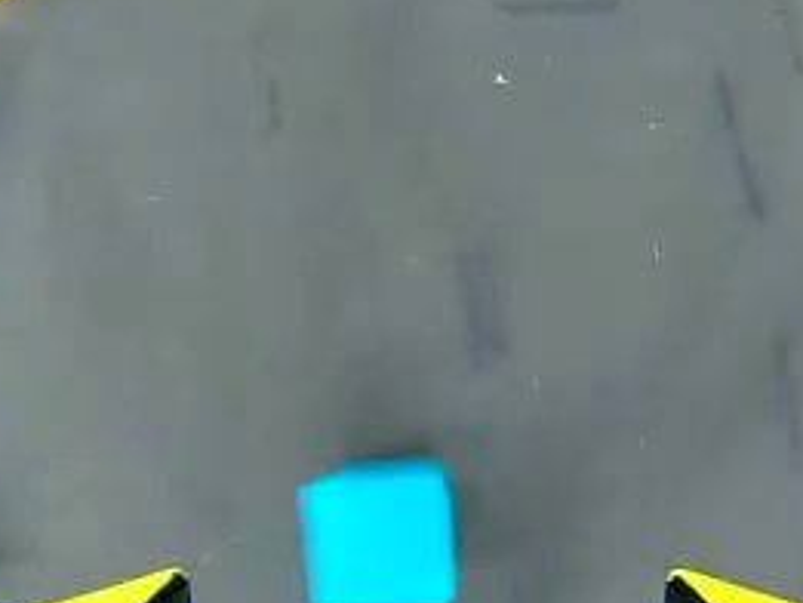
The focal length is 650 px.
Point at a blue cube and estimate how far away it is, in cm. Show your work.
Position in the image: (379, 543)
Opposite edges: (306, 547), (453, 532)
Span in the image = sqrt((453 - 306)**2 + (547 - 532)**2) = 148 px
Physical span ~ 3.2 cm
Depth = focal length * physical span / span in the image = 650 * 3.2 / 148 = 14.1 cm
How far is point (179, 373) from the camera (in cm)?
16.7
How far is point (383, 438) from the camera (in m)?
0.166
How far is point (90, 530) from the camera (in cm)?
16.6
